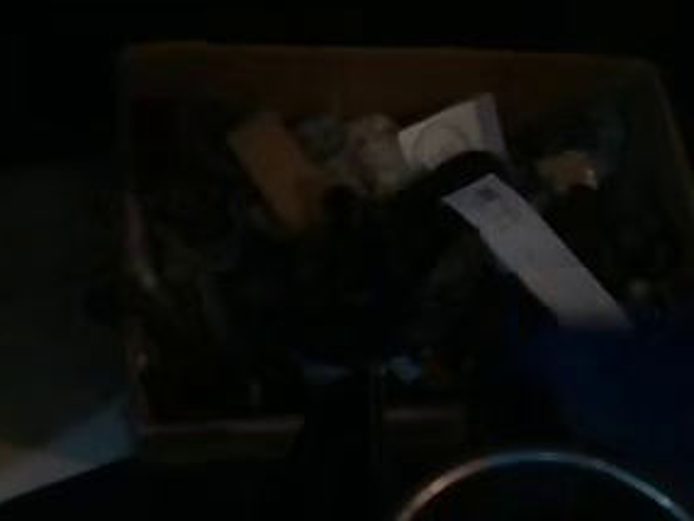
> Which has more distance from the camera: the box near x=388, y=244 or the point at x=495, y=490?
The box near x=388, y=244
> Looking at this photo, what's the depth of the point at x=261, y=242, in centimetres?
About 70.4 cm
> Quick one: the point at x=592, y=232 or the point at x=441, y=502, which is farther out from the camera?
The point at x=592, y=232
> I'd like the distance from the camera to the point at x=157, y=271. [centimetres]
About 70.9 cm
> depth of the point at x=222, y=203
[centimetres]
About 71.7 cm
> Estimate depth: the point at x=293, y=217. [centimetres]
About 70.9 cm
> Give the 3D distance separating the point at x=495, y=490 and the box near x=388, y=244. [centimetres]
About 58.6 cm
